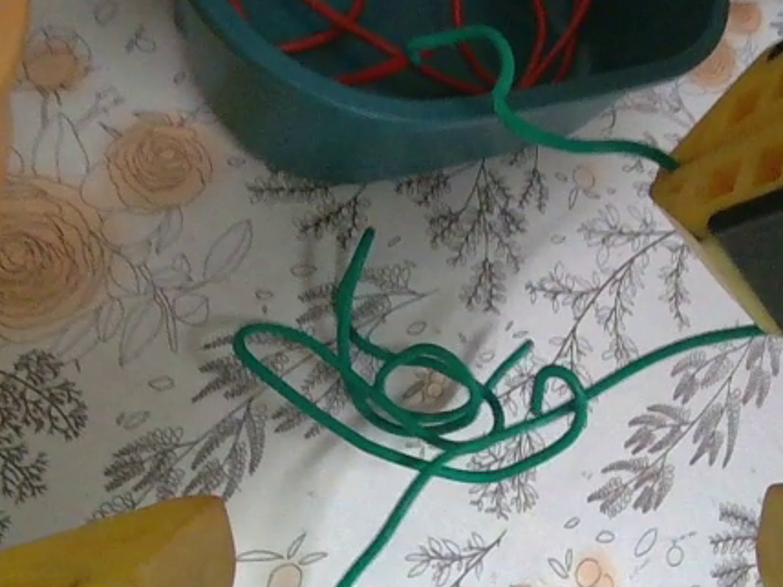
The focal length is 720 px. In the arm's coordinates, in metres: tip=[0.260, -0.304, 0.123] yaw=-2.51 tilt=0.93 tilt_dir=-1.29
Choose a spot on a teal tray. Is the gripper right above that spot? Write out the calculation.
Teal tray: at (661, 4)
Going straight down, the gripper lands at: (326, 548)
Gap right in the image: about 0.086 m
Gap up in the image: about 0.165 m
Image right, in the arm's axes = (cos(yaw), sin(yaw)) = (cos(-2.51), sin(-2.51)) = (-0.807, -0.590)
Image up, in the arm's axes = (-sin(yaw), cos(yaw)) = (0.590, -0.807)
Move = gap right * image right + gap up * image up = 0.086 * (-0.807, -0.590) + 0.165 * (0.590, -0.807) = (0.028, -0.184) m
Goal = tip + move = (0.260, -0.304) + (0.028, -0.184) = (0.288, -0.488) m
Length of the move = sqrt(0.028^2 + (-0.184)^2) = 0.186 m
Lined up (within 0.02 m)? 0.186 >= 0.02, so no
